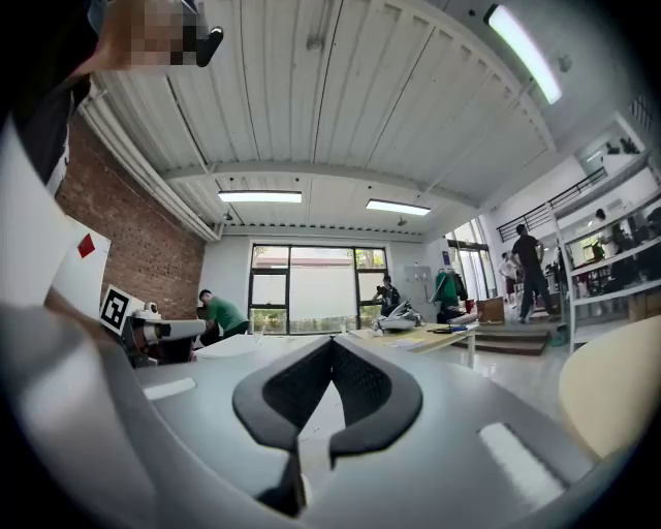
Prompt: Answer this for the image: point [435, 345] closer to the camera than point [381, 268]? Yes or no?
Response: Yes.

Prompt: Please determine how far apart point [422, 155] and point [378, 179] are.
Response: 0.70 meters.

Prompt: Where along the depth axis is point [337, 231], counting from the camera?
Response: 3.69 meters.

